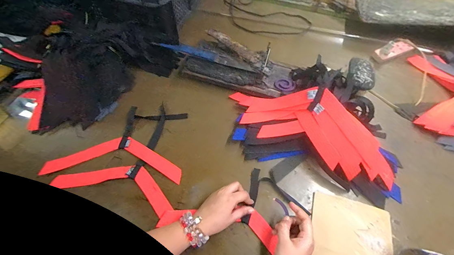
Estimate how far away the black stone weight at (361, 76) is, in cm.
55.0
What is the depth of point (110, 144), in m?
0.570
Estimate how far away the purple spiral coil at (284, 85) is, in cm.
65.1
